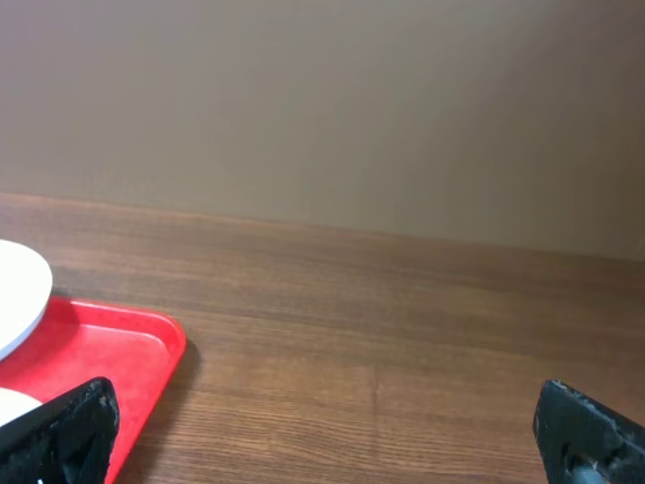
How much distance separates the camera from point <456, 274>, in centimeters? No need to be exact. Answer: 54 centimetres
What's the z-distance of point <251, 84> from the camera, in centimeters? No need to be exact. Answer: 55 centimetres
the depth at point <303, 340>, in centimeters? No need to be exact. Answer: 39 centimetres
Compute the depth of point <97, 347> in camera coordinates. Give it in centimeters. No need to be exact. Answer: 35 centimetres
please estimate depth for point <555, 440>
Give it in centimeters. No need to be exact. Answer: 9 centimetres
